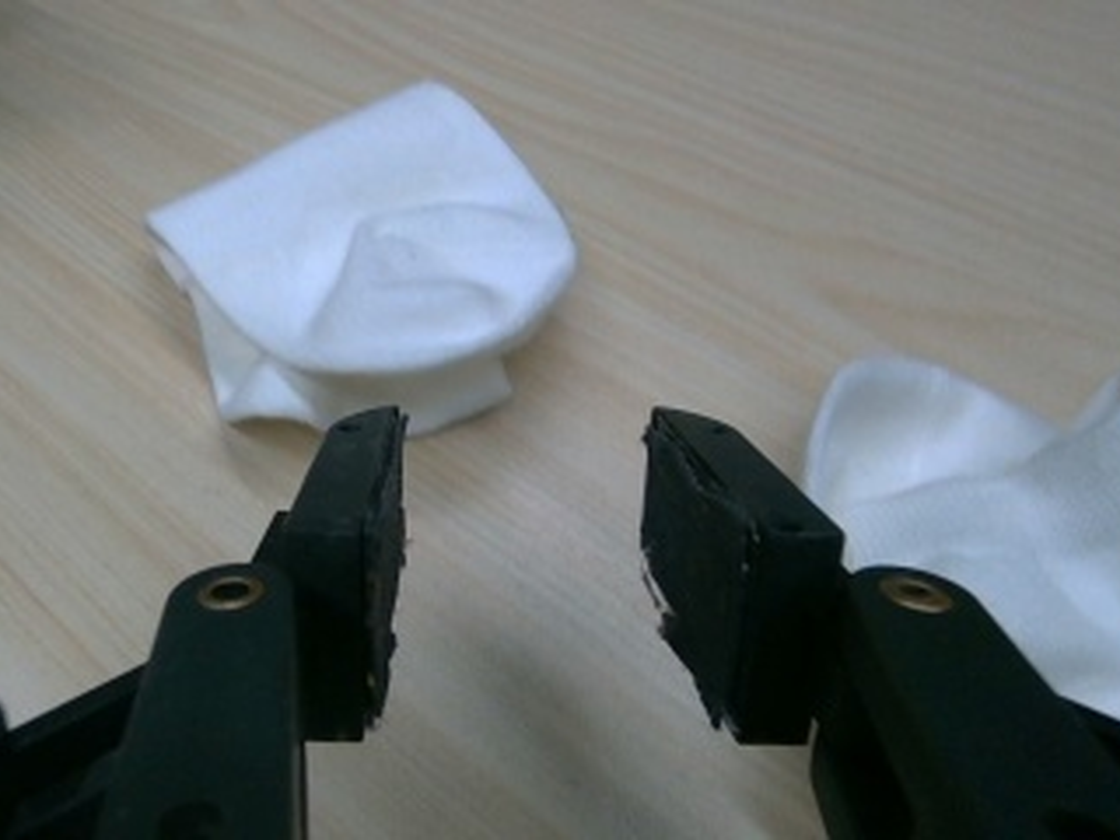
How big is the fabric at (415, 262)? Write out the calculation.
Physical size: about 8.3 cm
Edges: (207, 355), (549, 203)
Apparent size = sqrt((549 - 207)^2 + (355 - 203)^2) = 374 px
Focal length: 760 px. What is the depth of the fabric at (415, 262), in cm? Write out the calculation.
Depth = focal length * physical size / apparent size = 760 * 8.3 / 374 = 16.9 cm
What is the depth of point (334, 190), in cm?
17.3
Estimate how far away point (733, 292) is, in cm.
18.2
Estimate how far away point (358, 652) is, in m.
0.073
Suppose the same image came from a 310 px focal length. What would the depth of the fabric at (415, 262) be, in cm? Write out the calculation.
Depth = focal length * physical size / apparent size = 310 * 8.3 / 374 = 6.9 cm
